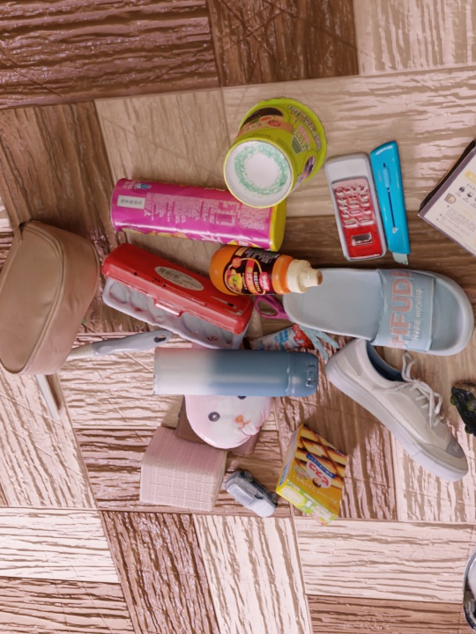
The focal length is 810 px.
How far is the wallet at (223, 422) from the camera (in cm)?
118.6
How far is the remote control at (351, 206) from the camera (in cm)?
99.6
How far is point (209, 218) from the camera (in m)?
0.977
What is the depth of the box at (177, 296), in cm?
107.3
